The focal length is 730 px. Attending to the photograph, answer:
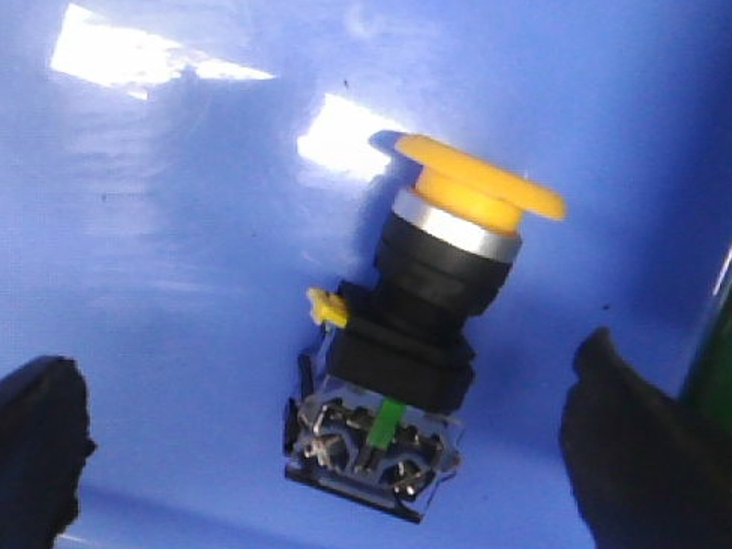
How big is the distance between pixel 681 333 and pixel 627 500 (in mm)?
107

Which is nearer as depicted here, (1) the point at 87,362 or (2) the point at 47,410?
(2) the point at 47,410

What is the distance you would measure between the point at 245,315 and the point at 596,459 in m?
0.095

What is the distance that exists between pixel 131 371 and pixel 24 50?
0.251 ft

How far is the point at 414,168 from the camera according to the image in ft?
0.572

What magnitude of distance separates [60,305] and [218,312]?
0.036 metres

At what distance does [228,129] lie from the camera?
0.546 feet

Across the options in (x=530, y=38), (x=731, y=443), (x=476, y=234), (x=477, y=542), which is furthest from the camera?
(x=477, y=542)

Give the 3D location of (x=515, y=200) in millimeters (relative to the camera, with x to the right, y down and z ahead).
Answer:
(29, -15, 144)

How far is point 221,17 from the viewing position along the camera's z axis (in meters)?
0.161

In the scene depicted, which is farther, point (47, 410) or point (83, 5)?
point (83, 5)

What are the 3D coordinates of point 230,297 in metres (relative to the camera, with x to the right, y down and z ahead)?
(-0.032, 0.006, 0.174)

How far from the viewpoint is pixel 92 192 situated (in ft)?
0.541

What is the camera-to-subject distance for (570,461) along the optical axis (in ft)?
0.373

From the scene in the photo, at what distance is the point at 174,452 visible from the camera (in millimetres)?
180

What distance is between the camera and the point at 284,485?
0.612 ft

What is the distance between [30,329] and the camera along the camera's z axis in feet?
0.556

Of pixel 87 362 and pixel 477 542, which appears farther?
pixel 477 542

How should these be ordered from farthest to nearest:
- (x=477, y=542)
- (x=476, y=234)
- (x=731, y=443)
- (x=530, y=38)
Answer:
(x=477, y=542)
(x=530, y=38)
(x=476, y=234)
(x=731, y=443)

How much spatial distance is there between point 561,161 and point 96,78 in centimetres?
11.0

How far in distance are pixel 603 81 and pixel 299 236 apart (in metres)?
0.081

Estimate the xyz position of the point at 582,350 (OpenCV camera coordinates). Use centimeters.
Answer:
(3.3, 1.1, 11.3)

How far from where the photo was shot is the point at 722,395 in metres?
0.131
